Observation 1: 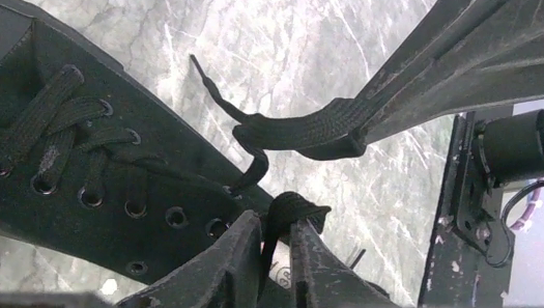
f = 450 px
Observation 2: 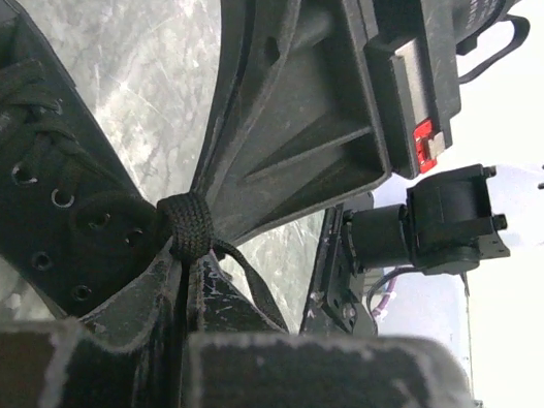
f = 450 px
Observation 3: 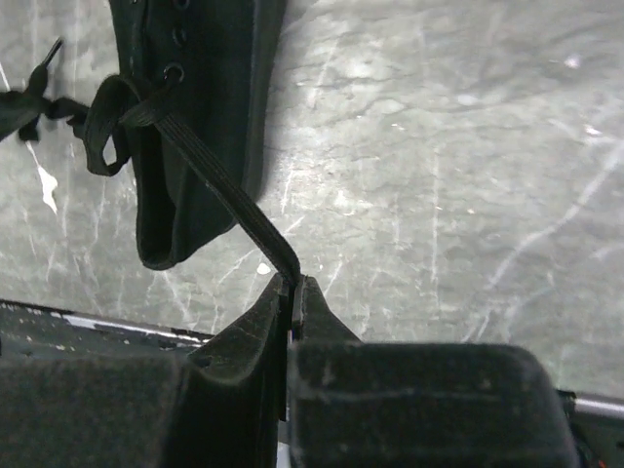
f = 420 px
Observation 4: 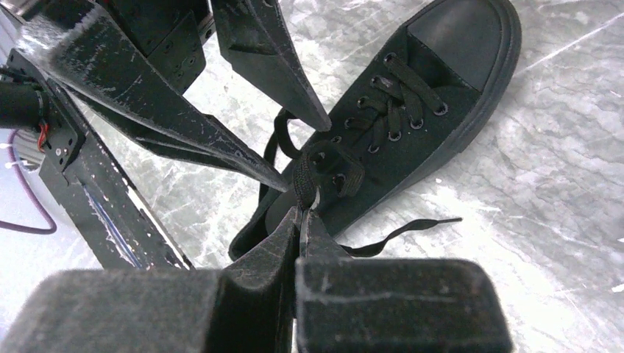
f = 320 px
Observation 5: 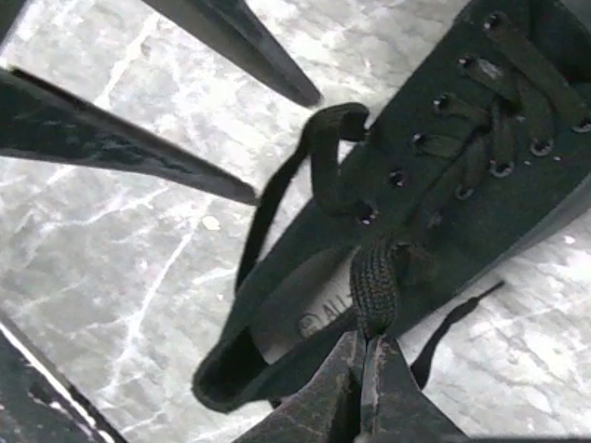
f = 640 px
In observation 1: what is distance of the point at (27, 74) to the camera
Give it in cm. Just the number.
16.7
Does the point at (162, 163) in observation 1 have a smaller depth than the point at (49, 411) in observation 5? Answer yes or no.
yes
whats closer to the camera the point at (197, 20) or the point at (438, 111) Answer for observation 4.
point at (197, 20)
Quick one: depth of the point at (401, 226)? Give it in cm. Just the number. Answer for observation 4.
25.8
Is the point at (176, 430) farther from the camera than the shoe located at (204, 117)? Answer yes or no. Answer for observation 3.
no
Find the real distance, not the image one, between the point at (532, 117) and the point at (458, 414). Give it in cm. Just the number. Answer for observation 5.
14.8
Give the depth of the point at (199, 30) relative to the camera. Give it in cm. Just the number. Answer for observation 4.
16.1
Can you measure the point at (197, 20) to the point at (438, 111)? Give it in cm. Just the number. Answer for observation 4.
14.8
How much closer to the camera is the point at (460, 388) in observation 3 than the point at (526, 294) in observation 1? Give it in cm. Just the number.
41.4
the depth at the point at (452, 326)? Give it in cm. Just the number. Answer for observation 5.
28.9
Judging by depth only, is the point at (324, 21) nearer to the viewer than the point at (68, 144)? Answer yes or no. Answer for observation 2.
yes
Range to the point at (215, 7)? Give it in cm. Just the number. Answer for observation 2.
38.0
